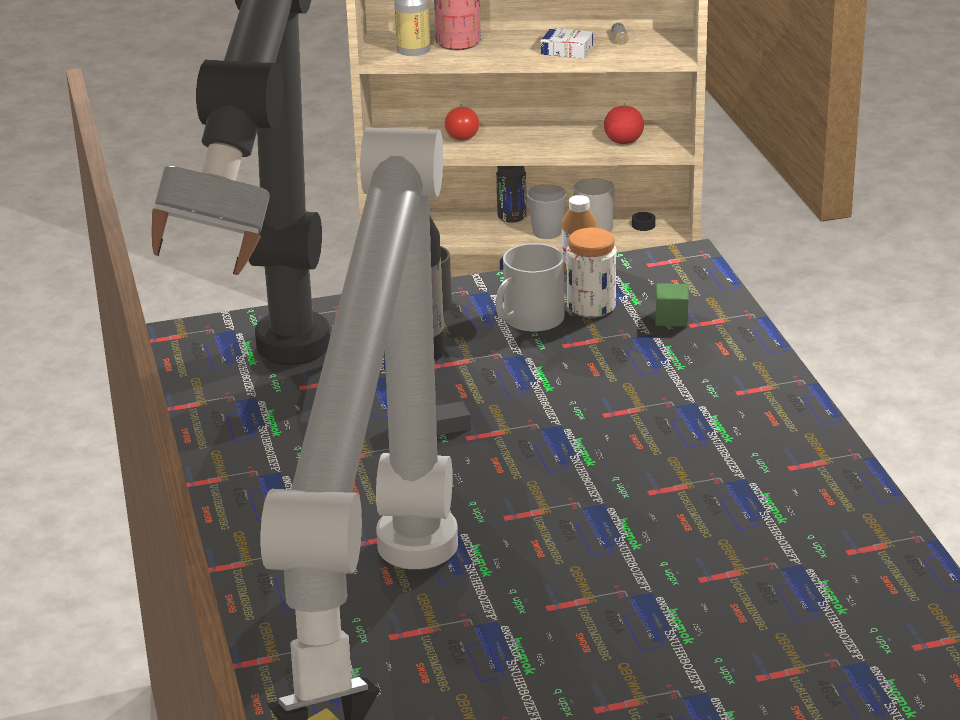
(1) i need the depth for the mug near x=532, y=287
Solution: ~3.02 m
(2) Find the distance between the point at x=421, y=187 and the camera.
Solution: ~2.34 m
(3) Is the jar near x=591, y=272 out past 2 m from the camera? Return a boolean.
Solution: True
